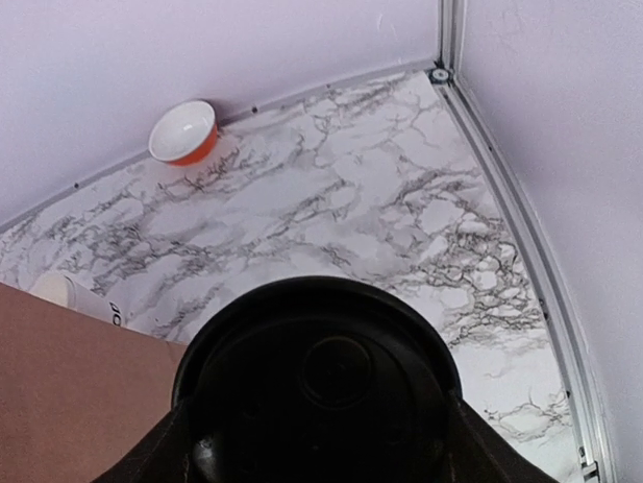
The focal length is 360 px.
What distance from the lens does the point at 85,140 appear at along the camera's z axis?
0.542 m

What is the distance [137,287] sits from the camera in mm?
475

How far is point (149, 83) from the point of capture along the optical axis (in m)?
0.485

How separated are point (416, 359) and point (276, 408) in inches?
1.50

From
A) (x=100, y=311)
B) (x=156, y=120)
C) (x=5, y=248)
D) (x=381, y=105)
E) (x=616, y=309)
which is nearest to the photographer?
(x=616, y=309)

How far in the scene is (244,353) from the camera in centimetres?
8.8

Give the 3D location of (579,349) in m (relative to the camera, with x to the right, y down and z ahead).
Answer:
(0.301, 0.126, 0.331)

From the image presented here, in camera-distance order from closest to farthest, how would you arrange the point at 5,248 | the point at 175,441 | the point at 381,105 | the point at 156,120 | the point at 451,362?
the point at 175,441
the point at 451,362
the point at 381,105
the point at 156,120
the point at 5,248

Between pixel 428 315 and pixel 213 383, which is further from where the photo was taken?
pixel 428 315

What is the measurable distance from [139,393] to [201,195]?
324mm

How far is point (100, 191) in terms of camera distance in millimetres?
576

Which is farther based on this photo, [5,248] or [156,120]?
[5,248]

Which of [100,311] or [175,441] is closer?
[175,441]

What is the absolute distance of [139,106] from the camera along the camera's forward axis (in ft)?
1.698

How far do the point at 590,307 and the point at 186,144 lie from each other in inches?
24.15

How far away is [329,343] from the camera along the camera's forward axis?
0.088 m

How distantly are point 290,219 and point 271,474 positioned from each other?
1.294 feet

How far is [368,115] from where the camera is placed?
0.509m

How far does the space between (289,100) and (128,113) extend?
276 millimetres

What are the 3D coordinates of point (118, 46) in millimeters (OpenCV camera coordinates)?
(-293, -282, 410)

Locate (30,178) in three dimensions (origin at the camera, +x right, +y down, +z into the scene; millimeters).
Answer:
(-607, -129, 572)

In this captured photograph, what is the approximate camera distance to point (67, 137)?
1.710 feet

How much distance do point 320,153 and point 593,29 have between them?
1.236 ft
